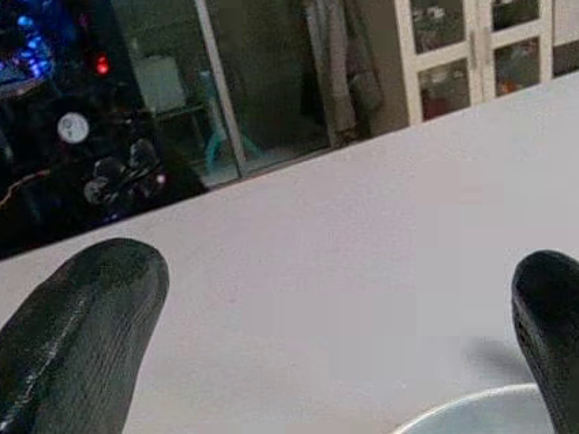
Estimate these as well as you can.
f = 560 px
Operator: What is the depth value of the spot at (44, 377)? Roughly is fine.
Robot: It's roughly 6 centimeters from the lens.
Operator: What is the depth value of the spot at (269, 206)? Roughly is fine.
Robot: It's roughly 54 centimeters from the lens.
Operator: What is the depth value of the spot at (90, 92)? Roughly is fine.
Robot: It's roughly 93 centimeters from the lens.
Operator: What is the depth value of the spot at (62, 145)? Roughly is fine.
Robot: It's roughly 89 centimeters from the lens.
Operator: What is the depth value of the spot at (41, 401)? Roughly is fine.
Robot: It's roughly 6 centimeters from the lens.
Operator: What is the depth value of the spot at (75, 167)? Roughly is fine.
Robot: It's roughly 90 centimeters from the lens.
